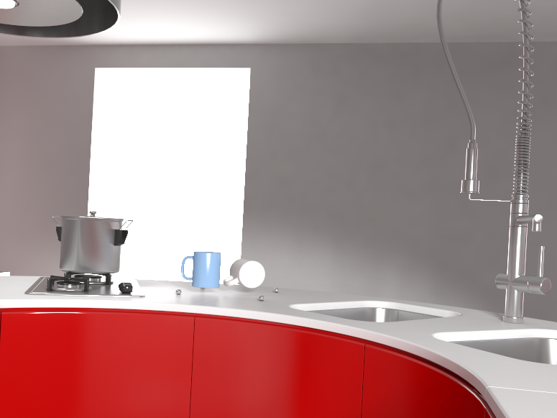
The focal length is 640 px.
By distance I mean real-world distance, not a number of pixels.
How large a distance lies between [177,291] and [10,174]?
4508 mm

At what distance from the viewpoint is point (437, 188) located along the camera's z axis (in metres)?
5.08

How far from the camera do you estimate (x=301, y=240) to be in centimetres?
524

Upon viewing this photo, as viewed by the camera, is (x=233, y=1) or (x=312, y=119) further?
(x=312, y=119)

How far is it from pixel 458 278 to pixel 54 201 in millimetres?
3501

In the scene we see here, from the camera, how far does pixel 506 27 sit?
471 centimetres

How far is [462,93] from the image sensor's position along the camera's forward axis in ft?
5.30

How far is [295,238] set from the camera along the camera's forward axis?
17.2 feet

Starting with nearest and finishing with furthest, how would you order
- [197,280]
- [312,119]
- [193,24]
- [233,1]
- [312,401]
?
[312,401] → [197,280] → [233,1] → [193,24] → [312,119]

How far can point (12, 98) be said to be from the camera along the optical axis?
18.7 ft

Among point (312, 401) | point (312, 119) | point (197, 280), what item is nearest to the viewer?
point (312, 401)

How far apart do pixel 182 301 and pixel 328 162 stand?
3.72 meters

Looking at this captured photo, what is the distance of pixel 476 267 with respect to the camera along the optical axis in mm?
5013

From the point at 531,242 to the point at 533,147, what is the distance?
2.38 feet

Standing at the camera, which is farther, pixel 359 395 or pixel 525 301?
pixel 525 301

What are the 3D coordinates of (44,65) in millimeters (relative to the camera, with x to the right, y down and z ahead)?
(-2093, -1281, 5667)

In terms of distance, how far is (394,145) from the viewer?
5148 millimetres

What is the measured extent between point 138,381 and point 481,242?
3961 mm

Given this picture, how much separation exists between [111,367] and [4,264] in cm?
461

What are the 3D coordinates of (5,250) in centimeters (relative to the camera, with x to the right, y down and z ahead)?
(-248, 37, 567)

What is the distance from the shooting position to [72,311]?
1.53 meters

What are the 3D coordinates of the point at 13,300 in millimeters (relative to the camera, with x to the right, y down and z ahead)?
(-623, 214, 1465)

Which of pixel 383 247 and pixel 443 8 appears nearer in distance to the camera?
pixel 443 8
